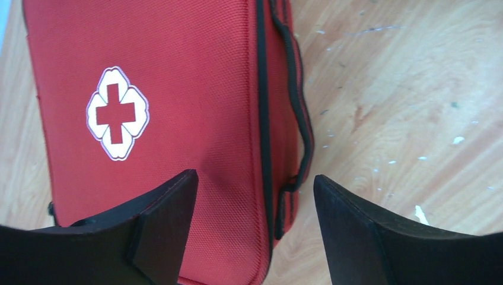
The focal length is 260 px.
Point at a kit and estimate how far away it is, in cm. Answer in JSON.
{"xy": [178, 89], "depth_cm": 15.7}
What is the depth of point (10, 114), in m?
0.418
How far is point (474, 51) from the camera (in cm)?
17.7
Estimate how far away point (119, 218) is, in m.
0.077
